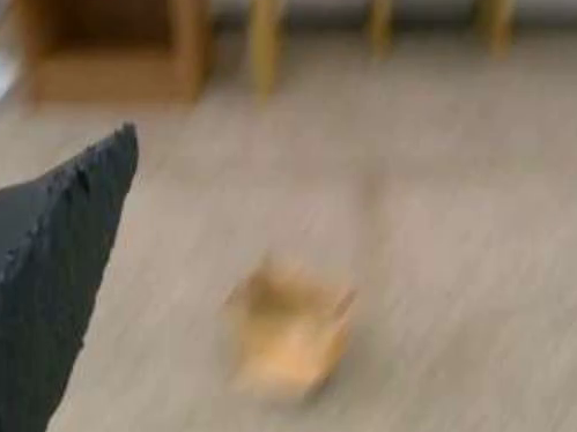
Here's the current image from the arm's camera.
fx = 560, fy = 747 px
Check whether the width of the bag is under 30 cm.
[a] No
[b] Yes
b

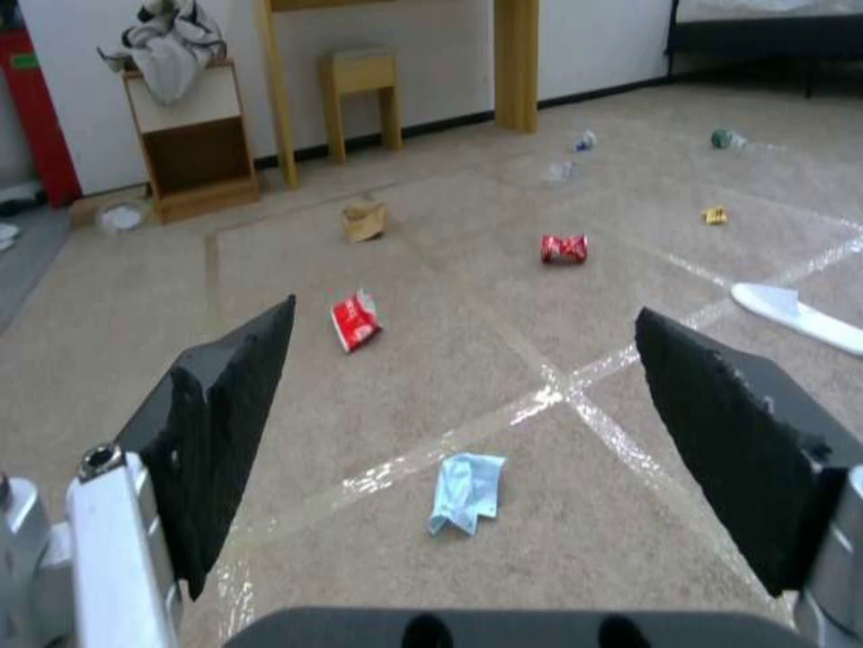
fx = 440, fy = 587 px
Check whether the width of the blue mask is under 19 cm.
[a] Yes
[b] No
a

